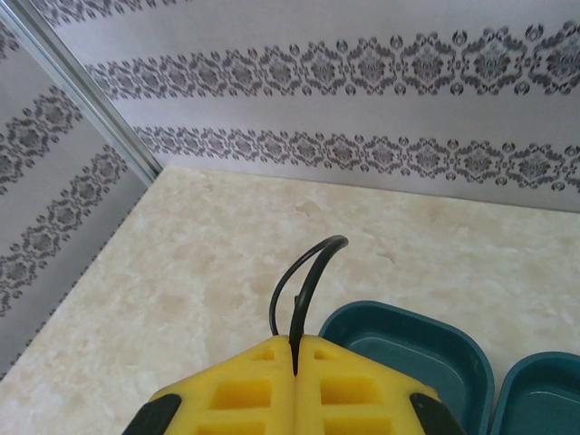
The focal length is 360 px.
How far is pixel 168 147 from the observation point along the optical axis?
70.5 cm

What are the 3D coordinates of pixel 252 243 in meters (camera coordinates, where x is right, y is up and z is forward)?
(-0.060, -0.035, 0.566)

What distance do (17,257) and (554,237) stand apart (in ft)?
2.607

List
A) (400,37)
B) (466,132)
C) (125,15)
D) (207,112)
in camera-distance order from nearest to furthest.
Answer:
(400,37) → (466,132) → (125,15) → (207,112)

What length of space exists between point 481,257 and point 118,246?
59.7 centimetres

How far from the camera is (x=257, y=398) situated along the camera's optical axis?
0.072 metres

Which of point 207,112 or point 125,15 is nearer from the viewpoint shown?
point 125,15

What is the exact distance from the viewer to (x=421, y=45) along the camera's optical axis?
0.357m

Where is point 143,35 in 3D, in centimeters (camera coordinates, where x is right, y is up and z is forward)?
(-20.5, 26.0, 49.4)

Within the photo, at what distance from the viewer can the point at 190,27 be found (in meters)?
0.452

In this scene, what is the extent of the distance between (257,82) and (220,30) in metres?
0.077

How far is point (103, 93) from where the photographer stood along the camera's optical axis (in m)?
0.642

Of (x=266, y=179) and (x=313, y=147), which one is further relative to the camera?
(x=266, y=179)

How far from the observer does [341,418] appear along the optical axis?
0.190 ft

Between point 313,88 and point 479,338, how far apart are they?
354 mm

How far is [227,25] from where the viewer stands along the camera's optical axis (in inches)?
16.87

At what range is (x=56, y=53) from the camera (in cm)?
57.6

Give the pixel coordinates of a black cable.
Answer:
(310, 263)
